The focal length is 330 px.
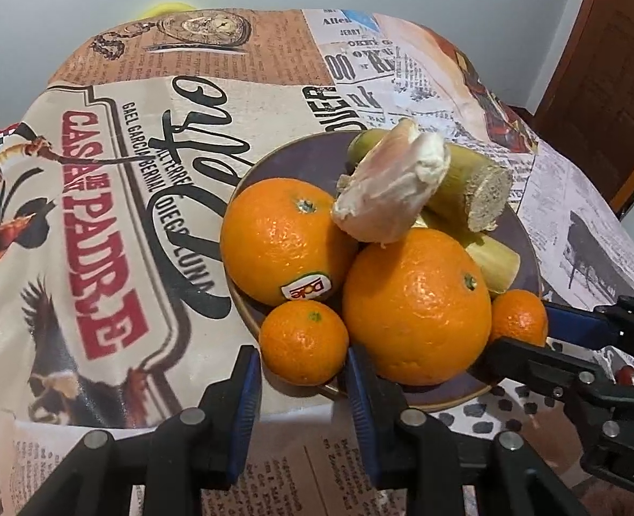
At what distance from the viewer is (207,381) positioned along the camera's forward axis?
13.3 centimetres

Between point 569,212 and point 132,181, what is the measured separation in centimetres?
38.5

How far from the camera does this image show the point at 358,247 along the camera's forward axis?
0.14 meters

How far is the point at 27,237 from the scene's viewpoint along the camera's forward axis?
14.6cm

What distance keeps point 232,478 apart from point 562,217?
1.055 feet

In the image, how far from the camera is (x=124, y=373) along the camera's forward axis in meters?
0.13

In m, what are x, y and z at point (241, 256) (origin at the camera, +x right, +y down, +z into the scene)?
(-0.031, -0.001, 0.131)

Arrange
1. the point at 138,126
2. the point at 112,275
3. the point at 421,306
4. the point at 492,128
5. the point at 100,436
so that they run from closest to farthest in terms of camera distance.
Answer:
1. the point at 100,436
2. the point at 421,306
3. the point at 112,275
4. the point at 138,126
5. the point at 492,128

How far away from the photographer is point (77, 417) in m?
0.11

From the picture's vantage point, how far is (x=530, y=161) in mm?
292

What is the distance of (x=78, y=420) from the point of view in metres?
0.11

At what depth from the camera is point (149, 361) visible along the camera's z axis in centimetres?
13.4

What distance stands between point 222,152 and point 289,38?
10.25 inches

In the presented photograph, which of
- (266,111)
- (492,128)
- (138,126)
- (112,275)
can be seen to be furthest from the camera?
(492,128)

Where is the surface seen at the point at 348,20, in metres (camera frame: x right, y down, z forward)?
(0.053, -0.368, 0.413)

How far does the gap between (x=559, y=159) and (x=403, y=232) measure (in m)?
0.37

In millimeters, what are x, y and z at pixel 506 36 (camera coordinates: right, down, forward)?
(1035, -1206, 1263)

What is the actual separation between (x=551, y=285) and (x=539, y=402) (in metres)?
0.10

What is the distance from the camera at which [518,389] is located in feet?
0.48

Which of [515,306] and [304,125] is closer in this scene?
[515,306]

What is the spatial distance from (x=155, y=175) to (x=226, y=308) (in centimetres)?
13.1

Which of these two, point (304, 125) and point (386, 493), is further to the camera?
point (304, 125)

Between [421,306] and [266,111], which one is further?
[266,111]
